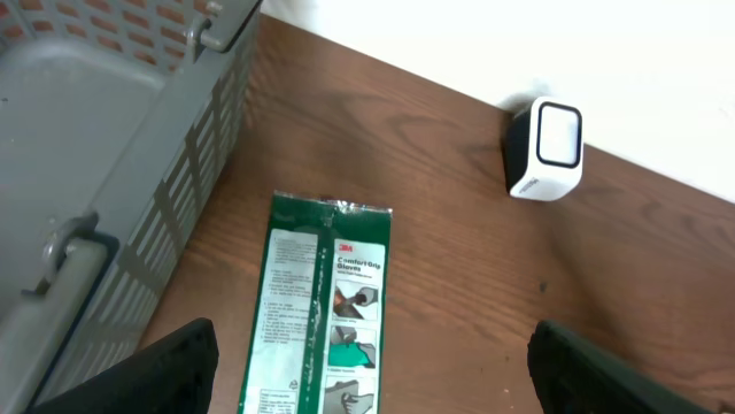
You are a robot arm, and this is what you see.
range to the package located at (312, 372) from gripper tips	32 centimeters.
